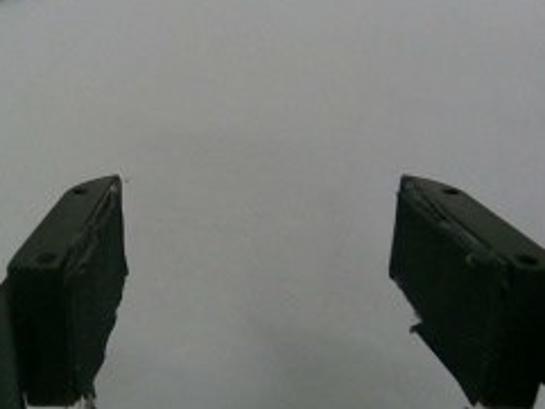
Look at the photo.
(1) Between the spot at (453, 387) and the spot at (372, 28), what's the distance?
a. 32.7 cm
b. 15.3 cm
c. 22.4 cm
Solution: b
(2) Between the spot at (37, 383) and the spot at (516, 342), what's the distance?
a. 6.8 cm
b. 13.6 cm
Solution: a
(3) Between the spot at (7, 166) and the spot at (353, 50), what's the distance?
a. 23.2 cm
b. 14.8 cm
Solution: b
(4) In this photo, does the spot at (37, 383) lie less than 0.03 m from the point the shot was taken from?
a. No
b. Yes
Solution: a
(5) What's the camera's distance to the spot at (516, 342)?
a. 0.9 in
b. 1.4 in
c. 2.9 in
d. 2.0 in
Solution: c
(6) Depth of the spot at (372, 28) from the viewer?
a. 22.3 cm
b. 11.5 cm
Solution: a
